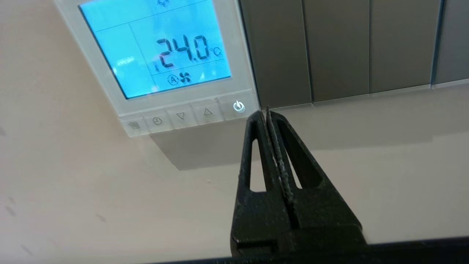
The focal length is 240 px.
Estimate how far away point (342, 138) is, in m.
0.152
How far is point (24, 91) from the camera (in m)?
0.154
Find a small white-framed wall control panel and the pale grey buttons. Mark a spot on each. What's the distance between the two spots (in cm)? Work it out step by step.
Small white-framed wall control panel: at (240, 55), depth ~ 11.6 cm
Pale grey buttons: at (207, 113), depth ~ 13.2 cm
Offset across the image ~ 3.2 cm
Depth offset = 13.2 - 11.6 = 1.6 cm
Straight-line distance = sqrt(offset across the image**2 + depth offset**2) = sqrt(3.2**2 + 1.6**2) = 3.6 cm
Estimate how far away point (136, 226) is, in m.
0.225
